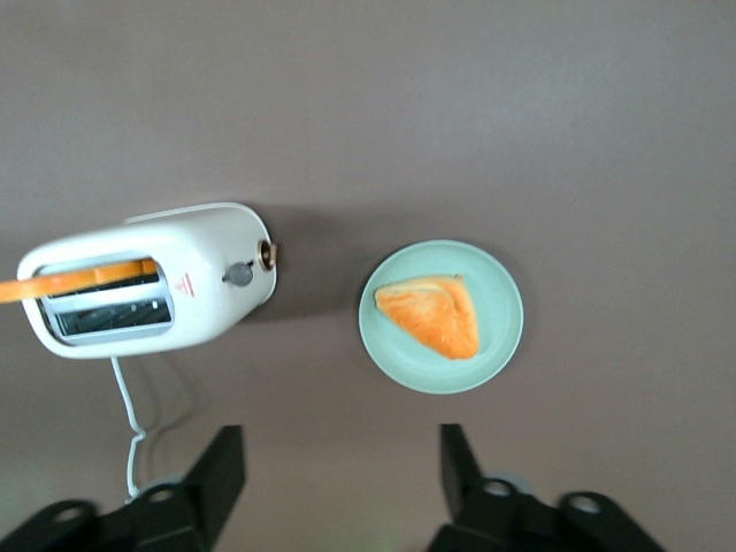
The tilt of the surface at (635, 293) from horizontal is 0 deg.
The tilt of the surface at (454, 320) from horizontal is 39 deg.
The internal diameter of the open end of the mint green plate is 190 mm.
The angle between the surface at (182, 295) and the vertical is 86 deg.
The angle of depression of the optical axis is 73 deg.
